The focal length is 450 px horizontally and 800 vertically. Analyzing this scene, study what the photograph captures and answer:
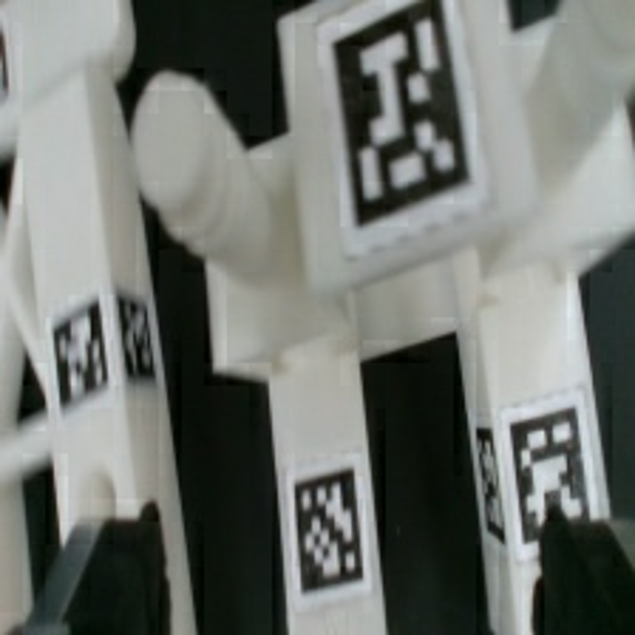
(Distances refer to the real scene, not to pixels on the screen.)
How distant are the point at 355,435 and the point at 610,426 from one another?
0.091 meters

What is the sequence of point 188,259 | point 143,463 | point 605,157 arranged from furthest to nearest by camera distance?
point 188,259, point 143,463, point 605,157

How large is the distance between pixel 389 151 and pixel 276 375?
76mm

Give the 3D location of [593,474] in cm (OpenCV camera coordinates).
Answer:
(7.8, 2.6, 12.9)

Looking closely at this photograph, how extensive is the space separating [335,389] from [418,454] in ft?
0.139

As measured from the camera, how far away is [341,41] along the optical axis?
84 millimetres

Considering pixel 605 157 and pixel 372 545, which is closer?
pixel 605 157

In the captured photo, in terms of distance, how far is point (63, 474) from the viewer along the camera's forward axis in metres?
0.161

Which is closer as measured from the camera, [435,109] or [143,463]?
[435,109]

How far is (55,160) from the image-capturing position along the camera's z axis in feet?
0.571

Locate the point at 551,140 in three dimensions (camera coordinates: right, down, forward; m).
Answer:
(0.047, -0.020, 0.093)

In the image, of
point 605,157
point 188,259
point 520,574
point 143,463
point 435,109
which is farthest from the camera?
point 188,259

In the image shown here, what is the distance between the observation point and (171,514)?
175mm

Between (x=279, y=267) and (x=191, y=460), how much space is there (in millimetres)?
93

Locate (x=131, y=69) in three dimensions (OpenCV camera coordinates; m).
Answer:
(-0.086, -0.062, 0.203)

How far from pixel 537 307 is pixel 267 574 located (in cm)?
11.1

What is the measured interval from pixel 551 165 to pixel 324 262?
0.053 meters

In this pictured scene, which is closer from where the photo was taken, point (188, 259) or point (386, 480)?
point (386, 480)

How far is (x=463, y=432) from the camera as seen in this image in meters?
0.166

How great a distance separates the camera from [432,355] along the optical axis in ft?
0.556

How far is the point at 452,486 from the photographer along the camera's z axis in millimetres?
165

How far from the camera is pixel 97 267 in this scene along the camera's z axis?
0.544 ft

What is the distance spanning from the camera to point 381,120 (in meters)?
0.081
